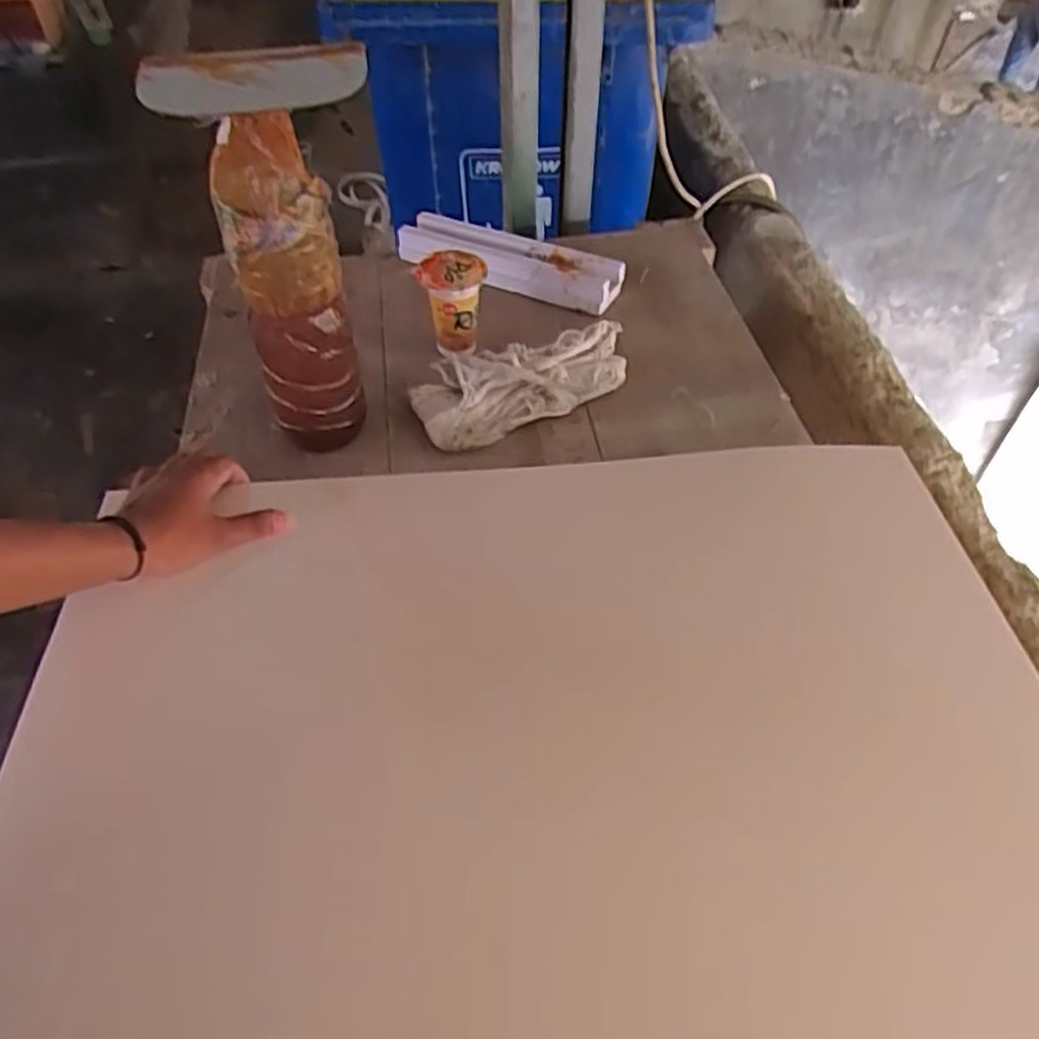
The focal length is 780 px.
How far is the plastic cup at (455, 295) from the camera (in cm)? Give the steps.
Edge pixels: (452, 249), (452, 353)
Physical size ~ 10.9 cm
Size in the image = 353 - 249 = 104 px
Depth = focal length * physical size / size in the image = 780 * 10.9 / 104 = 81.8 cm
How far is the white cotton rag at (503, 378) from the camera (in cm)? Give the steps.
Edge pixels: (414, 413), (627, 364)
Physical size ~ 21.3 cm
Size in the image = sqrt((627 - 414)**2 + (413 - 364)**2) = 219 px
Depth = focal length * physical size / size in the image = 780 * 21.3 / 219 = 75.9 cm
